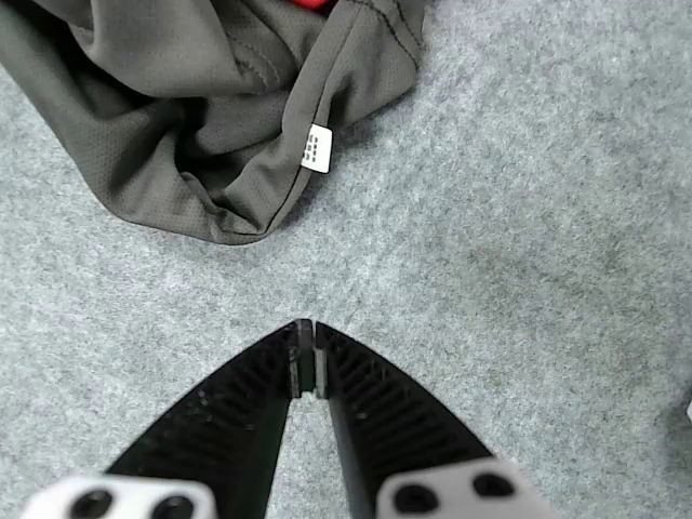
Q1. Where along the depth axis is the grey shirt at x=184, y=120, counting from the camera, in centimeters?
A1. 18.7 cm

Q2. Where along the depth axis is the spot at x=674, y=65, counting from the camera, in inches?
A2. 7.4 in

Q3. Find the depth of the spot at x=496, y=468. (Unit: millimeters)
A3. 79 mm

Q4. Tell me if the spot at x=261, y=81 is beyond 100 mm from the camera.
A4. yep

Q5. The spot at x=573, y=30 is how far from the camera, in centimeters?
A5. 18.7 cm

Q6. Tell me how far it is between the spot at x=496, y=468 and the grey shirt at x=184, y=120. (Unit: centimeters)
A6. 16.0 cm

